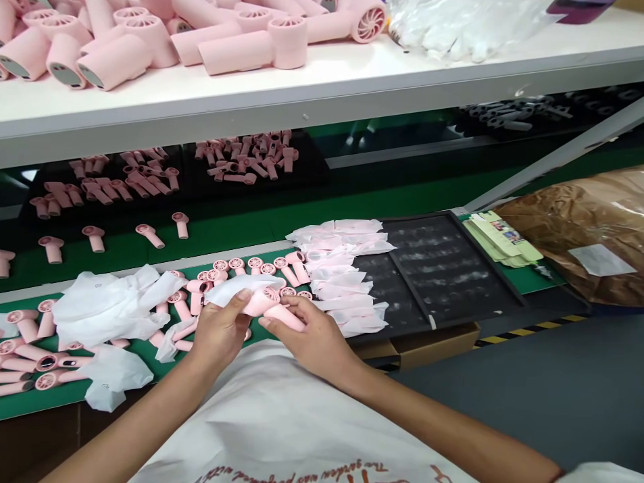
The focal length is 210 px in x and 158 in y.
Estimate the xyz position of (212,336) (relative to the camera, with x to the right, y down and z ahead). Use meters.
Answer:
(-0.131, 0.152, 0.234)

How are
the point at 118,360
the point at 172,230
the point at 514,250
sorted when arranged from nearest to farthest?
the point at 118,360 < the point at 172,230 < the point at 514,250

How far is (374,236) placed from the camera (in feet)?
2.242

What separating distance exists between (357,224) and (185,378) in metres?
0.609

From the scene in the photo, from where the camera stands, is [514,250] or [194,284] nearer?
[194,284]

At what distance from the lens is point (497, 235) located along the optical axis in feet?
2.521

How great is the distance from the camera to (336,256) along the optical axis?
628 mm

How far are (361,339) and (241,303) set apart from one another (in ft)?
1.400

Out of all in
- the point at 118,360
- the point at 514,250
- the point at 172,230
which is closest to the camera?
the point at 118,360

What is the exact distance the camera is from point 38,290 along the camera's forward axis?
490 mm

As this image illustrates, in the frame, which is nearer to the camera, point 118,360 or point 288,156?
point 118,360

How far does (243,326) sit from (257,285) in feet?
0.311

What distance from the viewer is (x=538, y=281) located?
2.557ft

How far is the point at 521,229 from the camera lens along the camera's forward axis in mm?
815

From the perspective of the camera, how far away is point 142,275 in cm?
49.9

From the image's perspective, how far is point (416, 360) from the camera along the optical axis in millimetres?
983

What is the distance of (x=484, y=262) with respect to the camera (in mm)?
766

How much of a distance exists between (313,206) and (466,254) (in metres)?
0.529

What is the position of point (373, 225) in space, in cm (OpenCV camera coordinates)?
(15.7, -6.7, 70.9)

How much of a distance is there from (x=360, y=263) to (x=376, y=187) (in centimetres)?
42.8

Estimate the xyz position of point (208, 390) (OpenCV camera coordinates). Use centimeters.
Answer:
(-13.7, 24.2, 23.7)

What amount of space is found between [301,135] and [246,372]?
1078mm

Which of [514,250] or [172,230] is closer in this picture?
[172,230]
